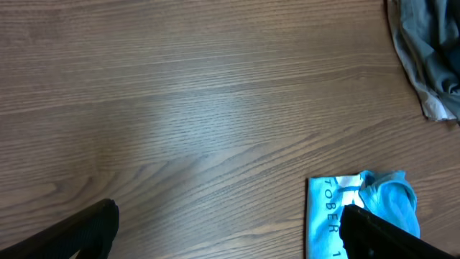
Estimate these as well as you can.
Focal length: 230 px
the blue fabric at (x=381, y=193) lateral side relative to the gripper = right
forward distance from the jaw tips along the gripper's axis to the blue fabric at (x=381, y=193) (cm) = 20.2
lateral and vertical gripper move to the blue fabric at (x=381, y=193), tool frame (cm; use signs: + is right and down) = 22.8, 16.7
